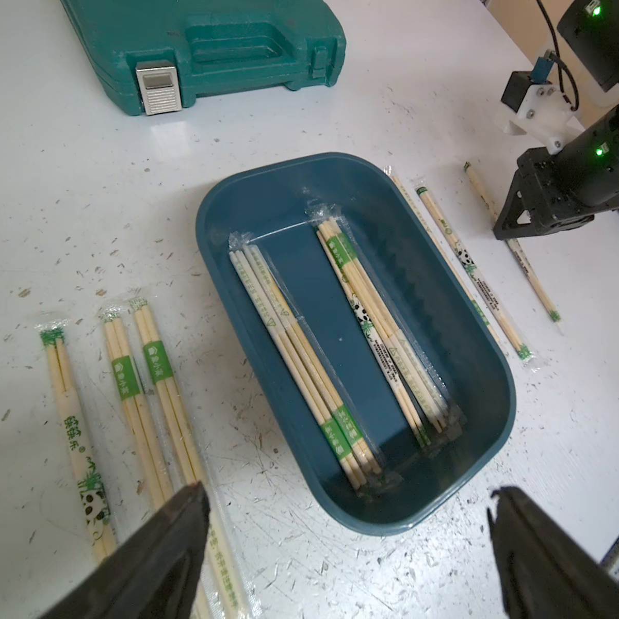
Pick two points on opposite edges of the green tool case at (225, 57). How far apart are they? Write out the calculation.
Actual size ~ 23.7 cm
Edge pixels: (89, 57), (343, 57)
Size in pixels = 343 - 89 = 254 px
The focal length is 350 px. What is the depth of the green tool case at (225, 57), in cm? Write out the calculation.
Depth = focal length * actual size / size in pixels = 350 * 23.7 / 254 = 32.7 cm
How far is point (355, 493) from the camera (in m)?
0.247
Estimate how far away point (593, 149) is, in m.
0.273
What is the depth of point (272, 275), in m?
0.288
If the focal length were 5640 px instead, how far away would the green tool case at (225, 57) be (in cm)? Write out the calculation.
Depth = focal length * actual size / size in pixels = 5640 * 23.7 / 254 = 526.3 cm
